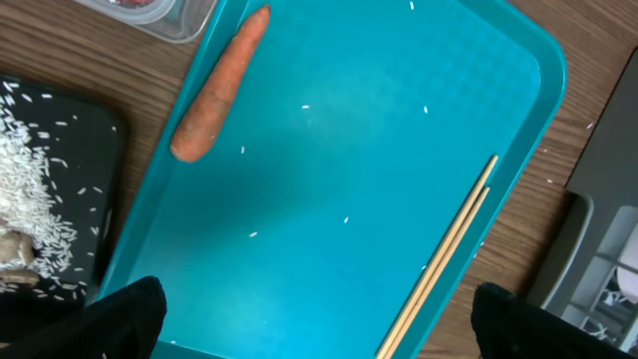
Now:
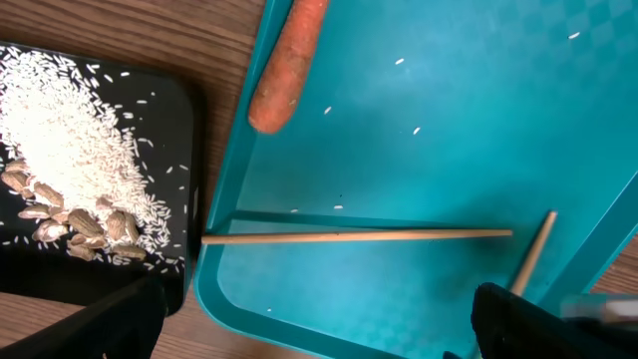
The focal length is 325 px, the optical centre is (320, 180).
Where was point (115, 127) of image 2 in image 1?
[25, 145]
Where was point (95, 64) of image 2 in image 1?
[13, 82]
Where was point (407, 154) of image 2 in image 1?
[308, 188]
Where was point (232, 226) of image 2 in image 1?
[143, 249]
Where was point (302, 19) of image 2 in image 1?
[225, 72]
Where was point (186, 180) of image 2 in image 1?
[100, 203]
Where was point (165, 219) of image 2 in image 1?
[69, 241]
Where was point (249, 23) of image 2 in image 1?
[179, 68]
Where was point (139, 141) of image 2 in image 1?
[51, 160]
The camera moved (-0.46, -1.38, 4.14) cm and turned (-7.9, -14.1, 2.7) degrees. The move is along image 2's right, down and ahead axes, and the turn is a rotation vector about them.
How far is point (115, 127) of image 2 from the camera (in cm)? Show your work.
Same point in image 1: (25, 145)
Lens distortion: small
Without the rotation = (25, 145) rotated by (7.9, 14.1, -2.7) degrees = (140, 118)
Parallax in x = 140 - 115 = 25 px
Pixels from centre = 140 - 320 = -180 px
Depth = (focal length · move right - pixels from centre · move ahead) / parallax = (325 · (-0.46) - (-180) · 4.14) / 25 = (-149.5 - (-745.2)) / 25 = 595.7 / 25 = 23.8 cm
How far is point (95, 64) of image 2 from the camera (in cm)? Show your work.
Same point in image 1: (13, 82)
Lens distortion: small
Without the rotation = (13, 82) rotated by (7.9, 14.1, -2.7) degrees = (124, 64)
Parallax in x = 124 - 95 = 29 px
Pixels from centre = 124 - 320 = -196 px
Depth = (focal length · move right - pixels from centre · move ahead) / parallax = (325 · (-0.46) - (-196) · 4.14) / 29 = (-149.5 - (-811.44)) / 29 = 661.94 / 29 = 22.8 cm
